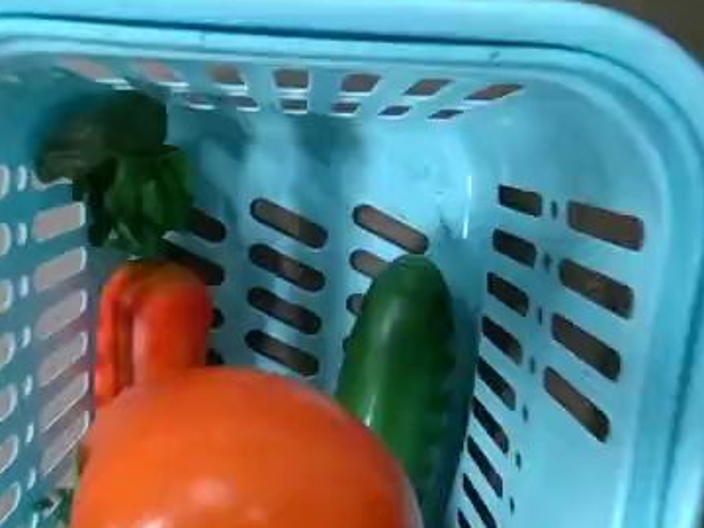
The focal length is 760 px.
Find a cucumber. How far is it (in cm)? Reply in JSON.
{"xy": [397, 362], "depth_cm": 28.3}
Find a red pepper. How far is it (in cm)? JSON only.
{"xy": [153, 304], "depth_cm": 27.5}
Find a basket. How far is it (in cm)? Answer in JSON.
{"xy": [540, 145], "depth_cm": 22.5}
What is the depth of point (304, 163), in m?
0.300
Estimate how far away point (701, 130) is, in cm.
15.0
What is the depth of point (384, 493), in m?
0.132
